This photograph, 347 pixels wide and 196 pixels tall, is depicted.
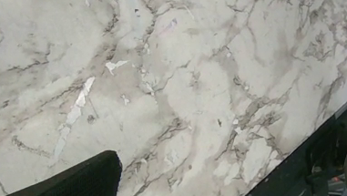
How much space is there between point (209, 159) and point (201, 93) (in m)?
0.06

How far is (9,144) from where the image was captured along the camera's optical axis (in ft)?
0.79

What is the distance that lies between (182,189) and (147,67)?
0.11 m

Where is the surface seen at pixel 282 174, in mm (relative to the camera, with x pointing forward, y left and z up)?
(471, -133, -95)

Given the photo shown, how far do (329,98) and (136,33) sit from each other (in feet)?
1.21

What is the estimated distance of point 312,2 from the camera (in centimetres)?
49.9

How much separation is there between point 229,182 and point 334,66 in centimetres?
28.5

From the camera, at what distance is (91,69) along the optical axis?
0.27 metres

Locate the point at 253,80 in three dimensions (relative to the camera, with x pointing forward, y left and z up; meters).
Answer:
(0.412, -0.085, 0.019)

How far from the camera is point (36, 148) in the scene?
252 mm

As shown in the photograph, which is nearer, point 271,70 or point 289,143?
point 271,70

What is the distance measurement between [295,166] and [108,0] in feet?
1.08

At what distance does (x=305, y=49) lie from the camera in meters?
0.49

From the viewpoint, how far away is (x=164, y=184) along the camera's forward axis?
1.076 feet

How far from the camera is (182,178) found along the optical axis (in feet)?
1.12

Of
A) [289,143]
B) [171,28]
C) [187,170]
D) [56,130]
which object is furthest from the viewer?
[289,143]

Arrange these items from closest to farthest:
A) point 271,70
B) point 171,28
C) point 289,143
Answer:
point 171,28 → point 271,70 → point 289,143

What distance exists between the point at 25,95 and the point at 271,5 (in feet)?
0.93

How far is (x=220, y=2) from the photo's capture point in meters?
0.36

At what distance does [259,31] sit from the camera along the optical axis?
41.3cm

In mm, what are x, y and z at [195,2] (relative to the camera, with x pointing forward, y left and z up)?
(340, -20, 81)

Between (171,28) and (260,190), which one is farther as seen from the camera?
(260,190)
